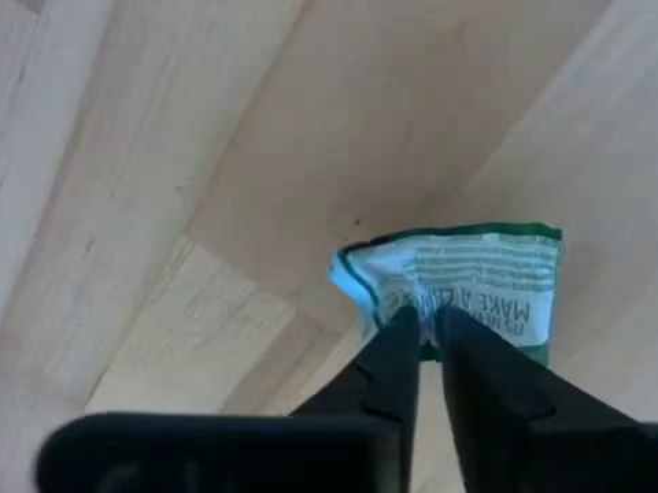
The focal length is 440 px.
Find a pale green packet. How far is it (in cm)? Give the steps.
Pixel: (477, 267)
Opposite edges: (339, 286), (553, 294)
Size in pixels = √((553 − 339)² + (294 − 286)²) = 214 px
Real size ≈ 4.2 cm
Depth = focal length × real size / size in pixels = 440 × 4.2 / 214 = 8.6 cm
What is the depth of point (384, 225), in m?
0.09
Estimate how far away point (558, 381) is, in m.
0.07
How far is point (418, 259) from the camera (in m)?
0.09
